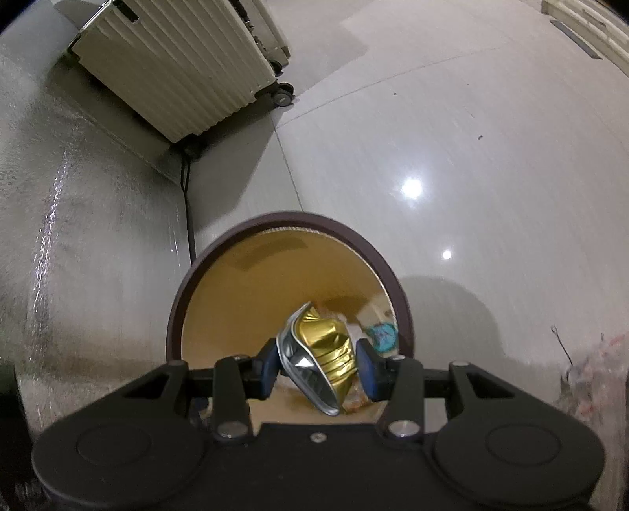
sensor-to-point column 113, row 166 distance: 46.1 cm
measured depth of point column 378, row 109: 59.3 cm
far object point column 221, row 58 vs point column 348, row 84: point column 348, row 84
